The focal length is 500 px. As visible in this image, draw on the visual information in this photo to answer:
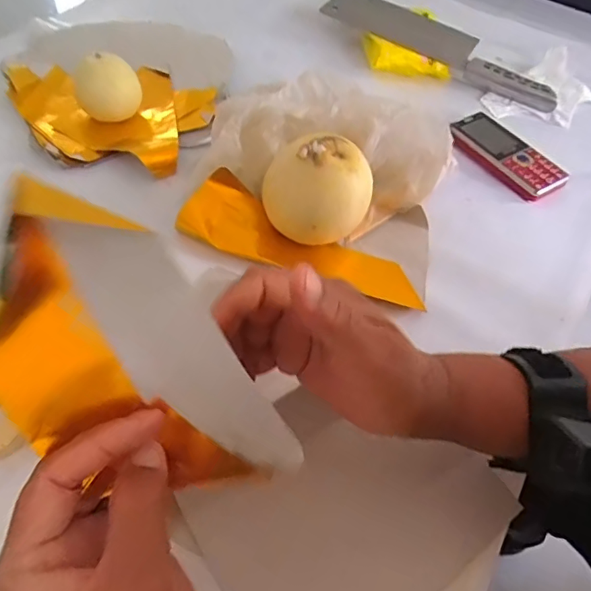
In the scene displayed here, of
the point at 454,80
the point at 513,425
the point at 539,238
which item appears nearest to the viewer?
the point at 513,425

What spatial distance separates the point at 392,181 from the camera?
44.5 cm

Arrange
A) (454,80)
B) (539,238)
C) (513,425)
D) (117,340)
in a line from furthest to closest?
(454,80), (539,238), (513,425), (117,340)

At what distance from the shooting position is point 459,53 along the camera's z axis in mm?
571

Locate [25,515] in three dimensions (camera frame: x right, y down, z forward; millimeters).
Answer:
(-100, 81, 185)

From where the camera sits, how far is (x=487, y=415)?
10.70 inches

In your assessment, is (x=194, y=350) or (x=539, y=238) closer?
(x=194, y=350)

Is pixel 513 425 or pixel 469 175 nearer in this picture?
pixel 513 425

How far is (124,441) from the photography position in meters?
0.196

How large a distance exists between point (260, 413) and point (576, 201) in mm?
401

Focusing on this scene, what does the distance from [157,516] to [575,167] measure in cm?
51.0

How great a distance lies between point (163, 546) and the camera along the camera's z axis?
0.595ft

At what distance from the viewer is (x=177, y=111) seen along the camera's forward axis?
50.5 cm

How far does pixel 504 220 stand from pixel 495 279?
70 mm

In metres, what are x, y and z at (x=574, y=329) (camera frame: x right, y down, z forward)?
(0.218, 0.027, 0.391)

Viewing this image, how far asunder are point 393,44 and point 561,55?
0.628 feet

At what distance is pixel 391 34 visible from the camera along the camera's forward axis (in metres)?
0.564

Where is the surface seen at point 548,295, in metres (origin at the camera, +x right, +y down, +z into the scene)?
(0.210, 0.000, 0.415)

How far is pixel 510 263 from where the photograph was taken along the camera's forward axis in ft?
1.428

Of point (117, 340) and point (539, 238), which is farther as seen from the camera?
point (539, 238)

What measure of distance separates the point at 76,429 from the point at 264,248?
229mm

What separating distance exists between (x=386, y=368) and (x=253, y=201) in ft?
0.779

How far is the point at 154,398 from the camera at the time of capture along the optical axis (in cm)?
20.5
